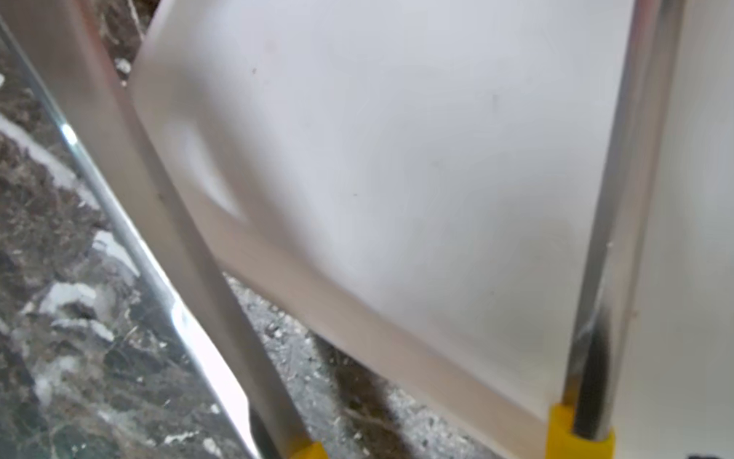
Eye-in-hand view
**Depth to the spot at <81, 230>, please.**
approx. 17 centimetres

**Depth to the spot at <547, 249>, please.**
approx. 13 centimetres

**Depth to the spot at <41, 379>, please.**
approx. 18 centimetres

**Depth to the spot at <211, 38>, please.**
approx. 15 centimetres

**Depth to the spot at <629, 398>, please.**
approx. 13 centimetres

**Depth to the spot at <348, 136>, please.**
approx. 14 centimetres

